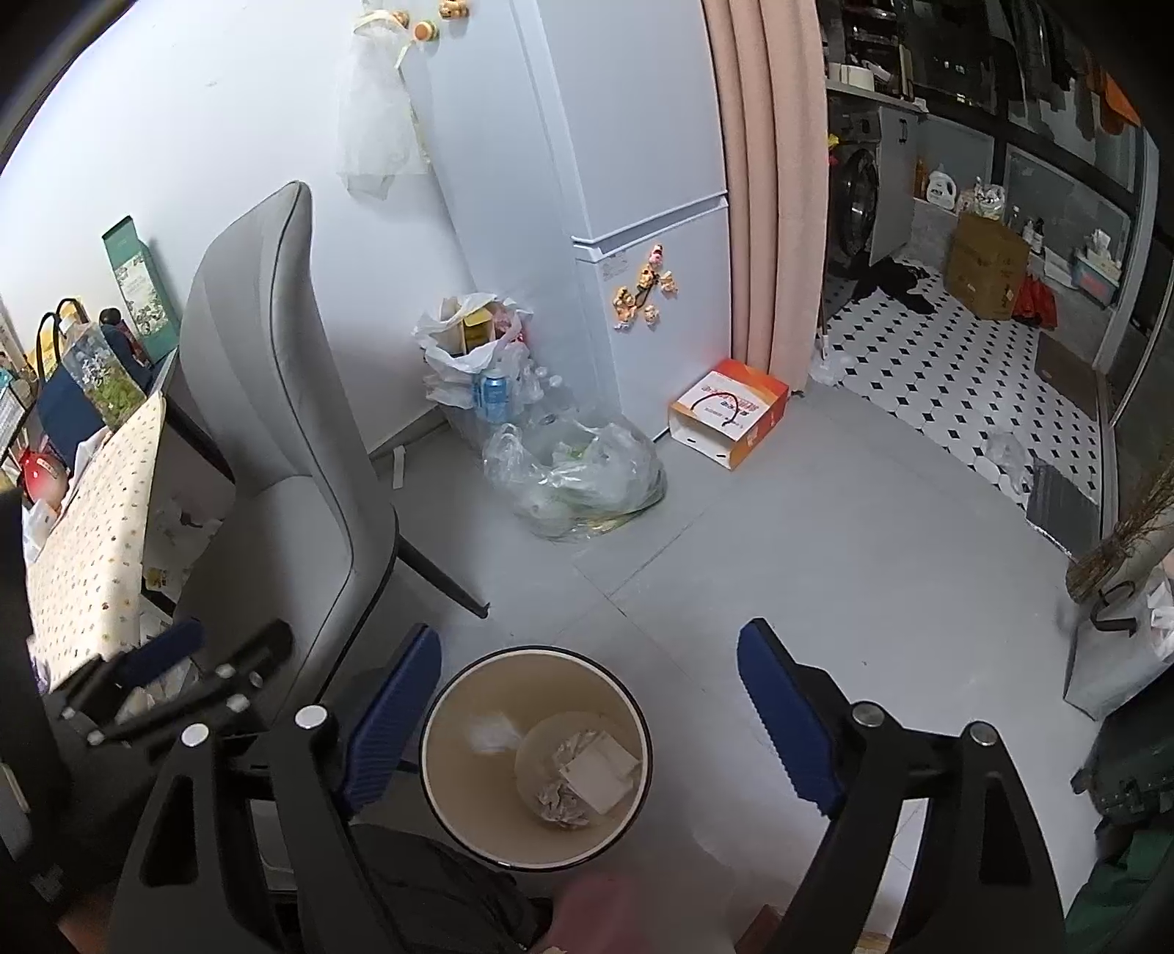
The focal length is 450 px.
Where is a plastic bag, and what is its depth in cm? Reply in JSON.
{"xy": [577, 472], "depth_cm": 90.6}
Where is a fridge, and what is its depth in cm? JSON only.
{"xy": [572, 127], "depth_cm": 52.7}
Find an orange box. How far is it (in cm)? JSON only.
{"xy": [731, 409], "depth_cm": 105.8}
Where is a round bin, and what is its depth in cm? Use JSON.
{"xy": [532, 684], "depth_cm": 53.1}
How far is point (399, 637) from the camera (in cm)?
96.0
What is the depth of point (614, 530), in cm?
104.0
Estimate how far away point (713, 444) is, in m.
1.08
